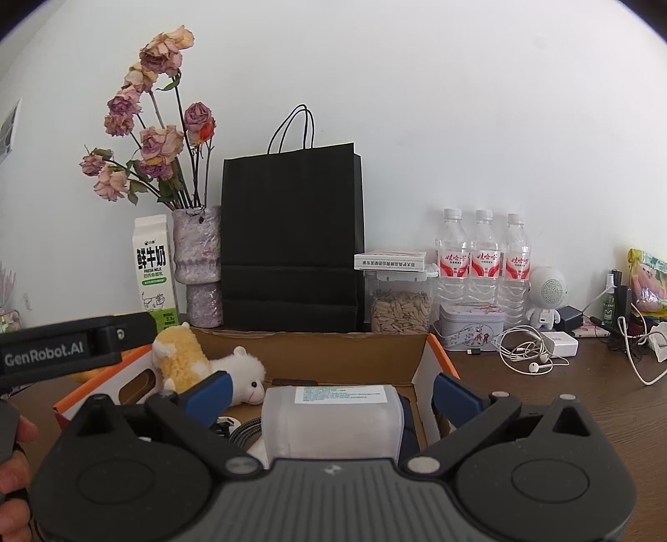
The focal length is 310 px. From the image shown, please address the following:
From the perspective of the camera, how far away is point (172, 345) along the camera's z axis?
0.975ft

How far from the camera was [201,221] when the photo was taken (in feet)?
1.723

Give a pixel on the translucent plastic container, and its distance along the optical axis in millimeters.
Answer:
[334, 421], 170 millimeters

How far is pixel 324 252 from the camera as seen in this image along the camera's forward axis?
0.498m

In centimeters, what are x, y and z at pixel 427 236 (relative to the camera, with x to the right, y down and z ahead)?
(17.7, -12.4, 56.6)

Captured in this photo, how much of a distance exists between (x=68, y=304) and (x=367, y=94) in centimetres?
121.1

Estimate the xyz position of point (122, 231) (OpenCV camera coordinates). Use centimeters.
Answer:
(-60.4, -19.9, 72.0)

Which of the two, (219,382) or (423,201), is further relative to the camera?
(423,201)

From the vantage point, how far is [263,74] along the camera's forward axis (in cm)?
54.1

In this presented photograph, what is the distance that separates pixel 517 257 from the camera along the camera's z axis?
49.1 cm

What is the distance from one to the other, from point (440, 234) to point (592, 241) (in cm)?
36.1

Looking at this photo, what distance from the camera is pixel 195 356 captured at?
0.304 metres

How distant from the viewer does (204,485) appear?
46 mm

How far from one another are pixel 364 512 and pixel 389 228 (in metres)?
0.572

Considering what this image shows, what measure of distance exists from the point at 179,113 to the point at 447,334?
78.2 cm

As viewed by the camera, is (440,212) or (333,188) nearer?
(333,188)

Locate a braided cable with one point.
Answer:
(244,432)

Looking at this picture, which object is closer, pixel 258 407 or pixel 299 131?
pixel 258 407

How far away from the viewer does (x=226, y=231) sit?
21.01 inches
